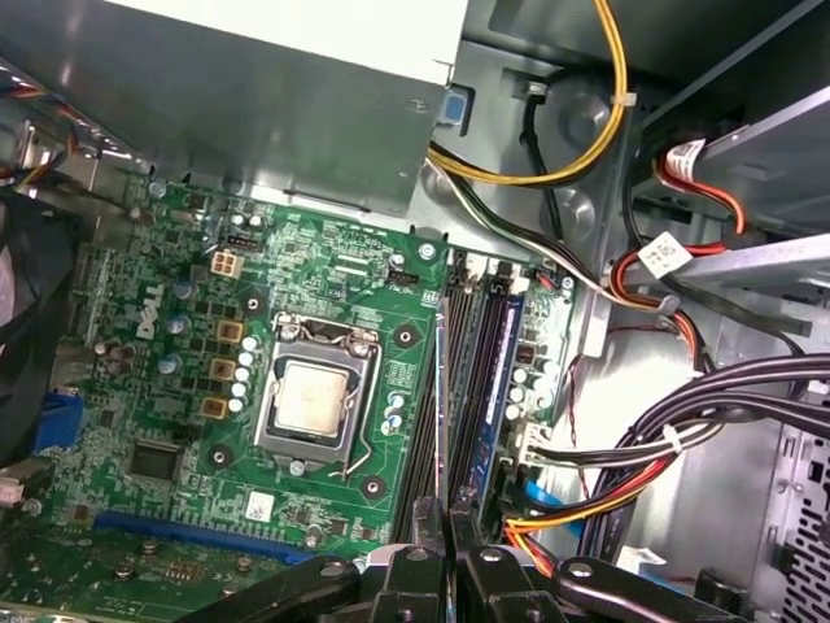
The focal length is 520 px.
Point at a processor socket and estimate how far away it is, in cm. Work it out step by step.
Pixel: (318, 392)
Endpoints: (306, 465), (330, 322)
Span in the image = √((330 − 306)² + (465 − 322)²) = 145 px
Real span ≈ 7.0 cm
Distance from the camera = focal length × real span ÷ span in the image = 520 × 7.0 ÷ 145 = 25.1 cm
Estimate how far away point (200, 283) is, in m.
0.246
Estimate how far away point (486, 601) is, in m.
0.089
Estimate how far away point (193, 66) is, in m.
0.132
